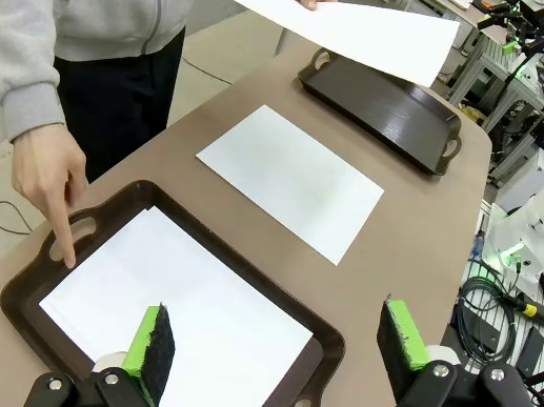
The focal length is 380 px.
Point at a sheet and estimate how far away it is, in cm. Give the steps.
Location: (305, 185)
Opposite edges: (231, 129), (360, 227)
Span in the image = √((360 − 231)² + (227 − 129)²) = 162 px
True span ≈ 29.2 cm
Depth = focal length × true span / span in the image = 380 × 29.2 / 162 = 68.5 cm
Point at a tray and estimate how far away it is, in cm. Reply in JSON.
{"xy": [387, 105], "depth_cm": 88.0}
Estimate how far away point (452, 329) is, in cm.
72.0
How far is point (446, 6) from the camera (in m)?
1.75
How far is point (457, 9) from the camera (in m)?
1.77
